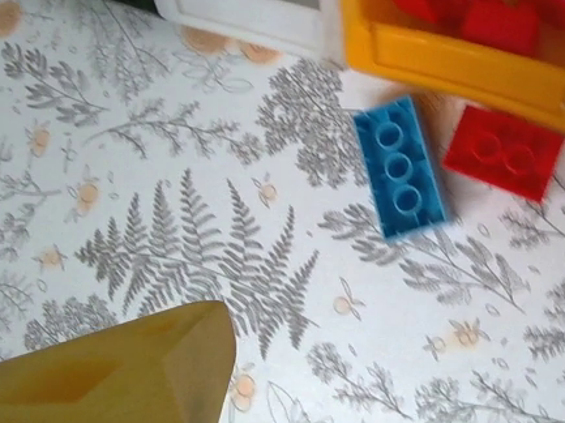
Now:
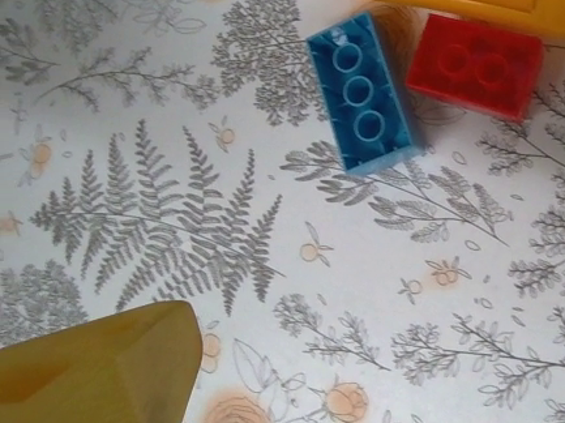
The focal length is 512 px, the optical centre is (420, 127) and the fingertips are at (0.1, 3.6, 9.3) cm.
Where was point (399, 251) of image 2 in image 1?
[426, 310]
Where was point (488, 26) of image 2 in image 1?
[518, 120]
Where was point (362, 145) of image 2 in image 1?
[398, 216]
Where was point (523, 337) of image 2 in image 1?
[535, 396]
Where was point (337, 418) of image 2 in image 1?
out of view
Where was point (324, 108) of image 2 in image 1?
[362, 175]
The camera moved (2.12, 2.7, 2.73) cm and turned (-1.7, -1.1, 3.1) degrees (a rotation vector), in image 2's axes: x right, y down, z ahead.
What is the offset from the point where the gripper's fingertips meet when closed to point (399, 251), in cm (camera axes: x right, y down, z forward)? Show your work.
Same point in image 1: (426, 310)
Lens distortion: small
With the camera's turn undone = (426, 310) rotated by (1.7, 1.1, -3.1) degrees = (445, 292)
Shift in x = 445 - 399 = 46 px
Pixels from centre = 445 - 420 = 25 px
Depth = (focal length * move right - pixels from centre * move ahead) / shift = (512 * 2.12 - 25 * 2.73) / 46 = (1085.44 - 68.25) / 46 = 1017.19 / 46 = 22.1 cm
Right of the camera = (x - centre x) * depth / focal length = (399 - 420) * 22.1 / 512 = -0.9 cm
Down from the camera = (y - centre y) * depth / focal length = (251 - 127) * 22.1 / 512 = 5.4 cm
Offset = (right, down, depth) - fingertips = (-0.9, 5.4, 22.1) - (0.1, 3.6, 9.3) = (-1.0, 1.8, 12.8) cm
Between the fingers? no
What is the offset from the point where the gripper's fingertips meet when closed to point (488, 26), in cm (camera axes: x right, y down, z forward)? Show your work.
Same point in image 1: (518, 120)
Lens distortion: small
With the camera's turn undone = (518, 120) rotated by (1.7, 1.1, -3.1) degrees = (527, 99)
Shift in y = 99 - 26 = 73 px
Pixels from centre = 99 - 127 = -28 px
Depth = (focal length * move down - pixels from centre * move ahead) / shift = (512 * 2.7 - (-28) * 2.73) / 73 = (1382.4 - (-76.44)) / 73 = 1458.84 / 73 = 20.0 cm
Right of the camera = (x - centre x) * depth / focal length = (488 - 420) * 20.0 / 512 = 2.7 cm
Down from the camera = (y - centre y) * depth / focal length = (26 - 127) * 20.0 / 512 = -3.9 cm
Offset = (right, down, depth) - fingertips = (2.7, -3.9, 20.0) - (0.1, 3.6, 9.3) = (2.6, -7.5, 10.7) cm
Between the fingers? no
